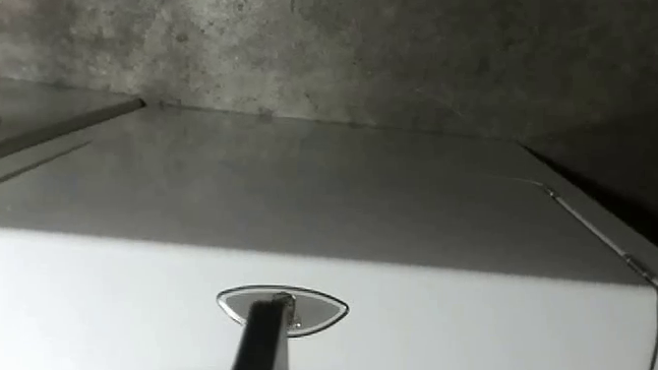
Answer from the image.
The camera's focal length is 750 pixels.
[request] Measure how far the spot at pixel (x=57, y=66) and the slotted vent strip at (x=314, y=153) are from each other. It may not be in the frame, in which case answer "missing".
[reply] missing
[request] distance from the spot at pixel (x=101, y=278) to the door at (x=467, y=366)? It may not be in the frame, in which case answer "missing".
[reply] 274mm
